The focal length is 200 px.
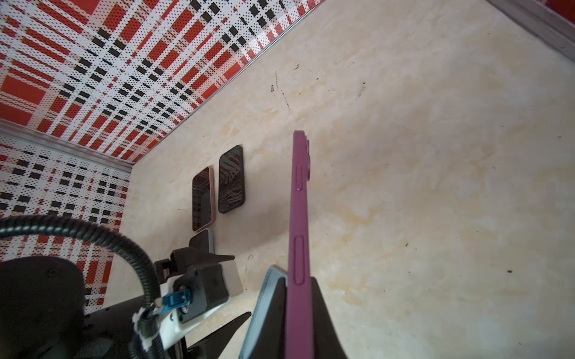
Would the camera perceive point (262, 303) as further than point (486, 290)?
Yes

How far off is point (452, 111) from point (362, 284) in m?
0.249

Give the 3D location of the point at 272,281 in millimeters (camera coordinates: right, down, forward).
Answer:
(-32, 165, 336)

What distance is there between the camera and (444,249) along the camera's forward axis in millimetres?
233

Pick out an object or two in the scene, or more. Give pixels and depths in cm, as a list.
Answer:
- phone (299,217): 8.7 cm

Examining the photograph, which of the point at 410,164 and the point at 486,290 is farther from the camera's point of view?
the point at 410,164

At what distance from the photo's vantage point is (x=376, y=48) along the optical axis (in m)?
0.372

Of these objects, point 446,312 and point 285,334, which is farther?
point 446,312

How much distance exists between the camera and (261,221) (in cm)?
39.1

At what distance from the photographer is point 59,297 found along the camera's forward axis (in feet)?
0.408

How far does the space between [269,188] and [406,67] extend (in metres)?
0.309

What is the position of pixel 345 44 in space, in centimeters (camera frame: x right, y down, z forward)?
(11.1, -25.4, 41.8)

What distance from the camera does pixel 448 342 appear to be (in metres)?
0.208

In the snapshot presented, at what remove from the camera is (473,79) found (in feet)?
0.888

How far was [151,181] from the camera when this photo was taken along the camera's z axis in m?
0.716

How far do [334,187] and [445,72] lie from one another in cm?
22.3

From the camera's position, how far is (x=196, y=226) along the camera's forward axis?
48.0 centimetres

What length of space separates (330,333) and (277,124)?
42.1cm
